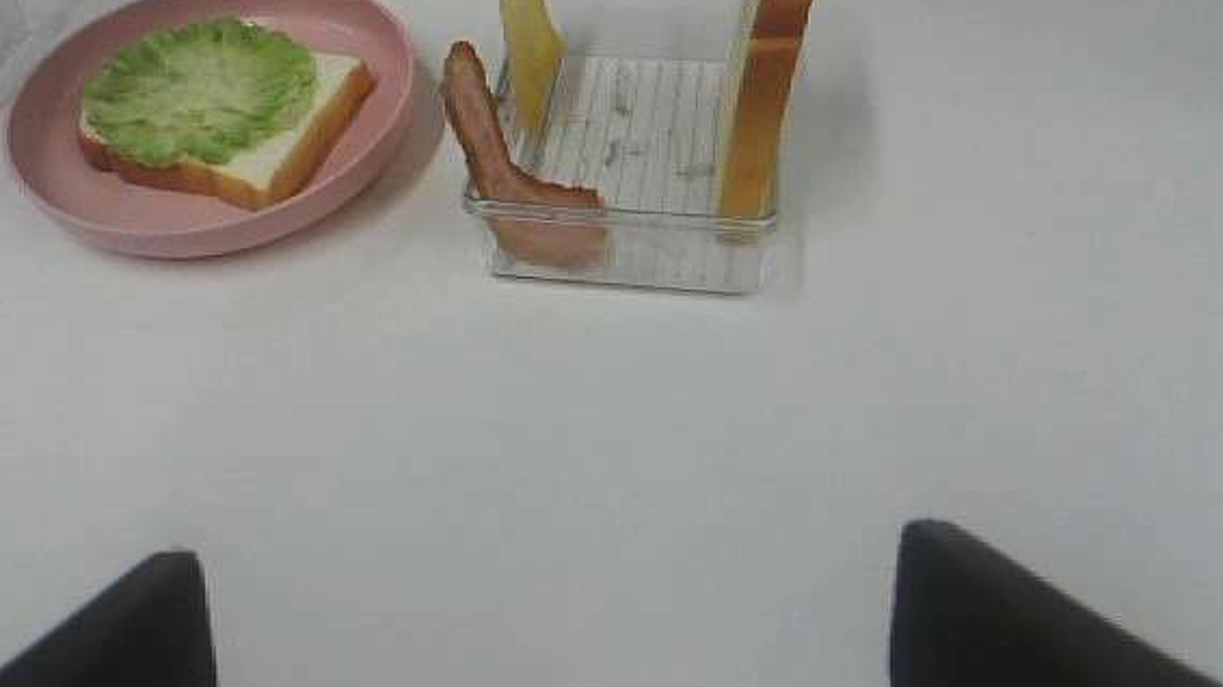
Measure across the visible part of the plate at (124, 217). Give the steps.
Actual span ≈ 19.9 cm
Edge pixels: (9, 158), (414, 77)
Span in the image = √((414 - 9)² + (158 - 77)²) = 413 px
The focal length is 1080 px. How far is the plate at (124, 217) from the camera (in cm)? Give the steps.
Depth = focal length · actual span / span in the image = 1080 · 19.9 / 413 = 52.0 cm
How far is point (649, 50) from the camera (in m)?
0.593
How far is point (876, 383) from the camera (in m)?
0.440
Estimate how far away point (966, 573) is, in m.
0.103
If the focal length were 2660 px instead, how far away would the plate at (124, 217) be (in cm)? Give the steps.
Depth = focal length · actual span / span in the image = 2660 · 19.9 / 413 = 128.2 cm
